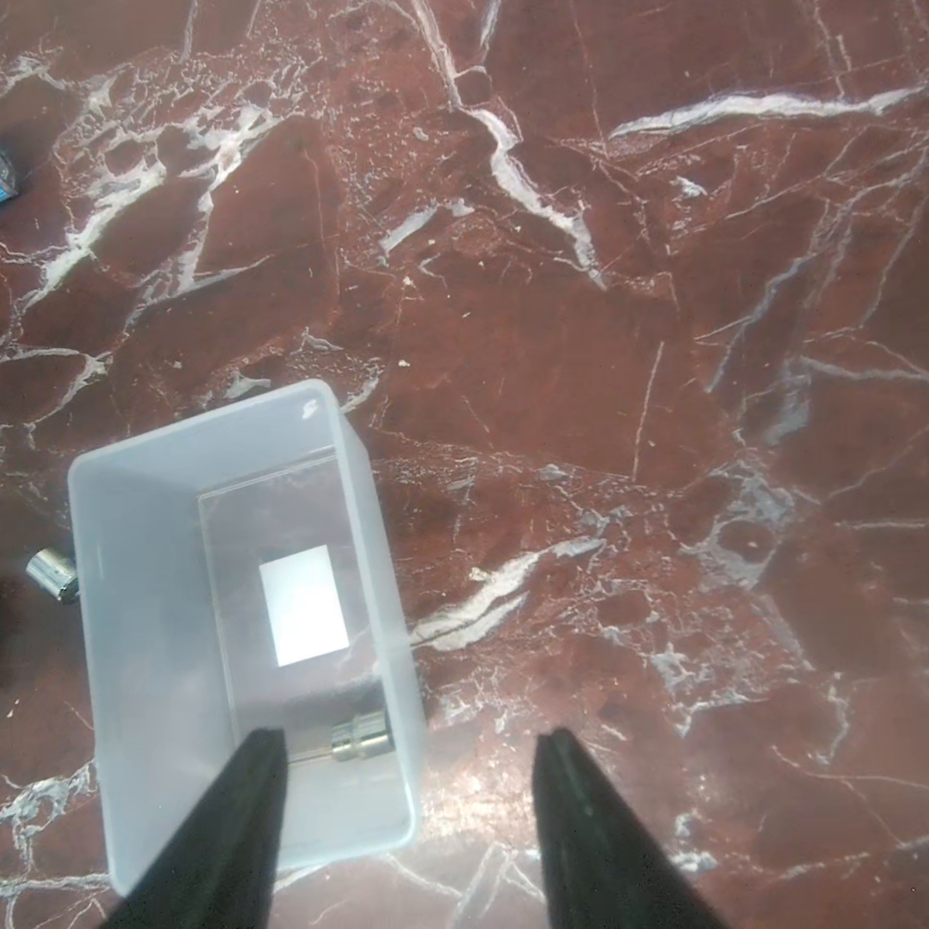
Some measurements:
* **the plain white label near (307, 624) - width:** 3.5 cm
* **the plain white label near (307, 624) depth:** 24.6 cm
